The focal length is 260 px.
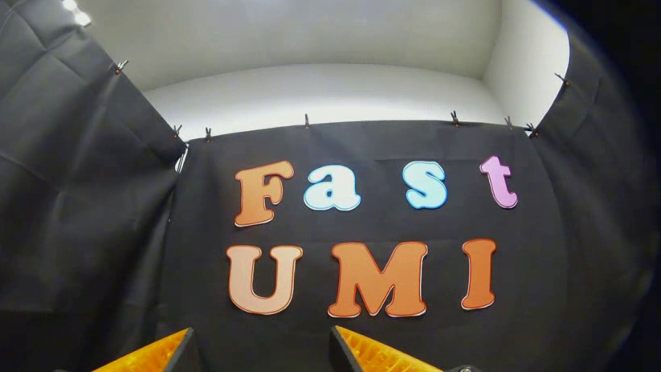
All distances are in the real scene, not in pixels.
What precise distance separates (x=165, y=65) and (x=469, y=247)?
9.169ft

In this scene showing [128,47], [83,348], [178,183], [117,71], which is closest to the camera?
[83,348]

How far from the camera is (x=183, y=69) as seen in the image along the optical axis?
79.71 inches

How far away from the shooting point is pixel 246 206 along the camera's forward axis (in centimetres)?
107.5

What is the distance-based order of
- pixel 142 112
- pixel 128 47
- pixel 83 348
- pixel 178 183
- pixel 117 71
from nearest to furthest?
pixel 83 348 < pixel 117 71 < pixel 142 112 < pixel 178 183 < pixel 128 47

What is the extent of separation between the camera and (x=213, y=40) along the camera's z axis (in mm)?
1849

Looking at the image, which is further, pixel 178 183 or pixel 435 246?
pixel 178 183

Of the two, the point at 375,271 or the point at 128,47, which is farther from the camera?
the point at 128,47

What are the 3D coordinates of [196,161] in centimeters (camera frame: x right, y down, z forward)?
(-70.2, -17.3, 127.2)

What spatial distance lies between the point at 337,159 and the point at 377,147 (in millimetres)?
201

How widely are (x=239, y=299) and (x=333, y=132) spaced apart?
3.189 feet

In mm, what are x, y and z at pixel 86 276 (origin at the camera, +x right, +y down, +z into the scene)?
(-730, 297, 494)

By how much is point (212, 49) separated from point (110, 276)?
2.256 meters

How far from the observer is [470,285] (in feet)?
2.704

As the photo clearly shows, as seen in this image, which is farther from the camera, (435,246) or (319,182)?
(319,182)

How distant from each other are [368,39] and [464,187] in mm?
1846

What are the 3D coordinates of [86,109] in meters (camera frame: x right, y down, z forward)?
(-0.783, -0.354, 0.571)

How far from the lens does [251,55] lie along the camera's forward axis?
2.078m

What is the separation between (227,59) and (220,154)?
144.7 centimetres

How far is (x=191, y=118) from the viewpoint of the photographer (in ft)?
5.654

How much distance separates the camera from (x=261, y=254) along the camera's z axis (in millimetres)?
939

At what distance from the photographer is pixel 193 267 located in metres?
0.915

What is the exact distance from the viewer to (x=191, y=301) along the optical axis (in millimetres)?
833
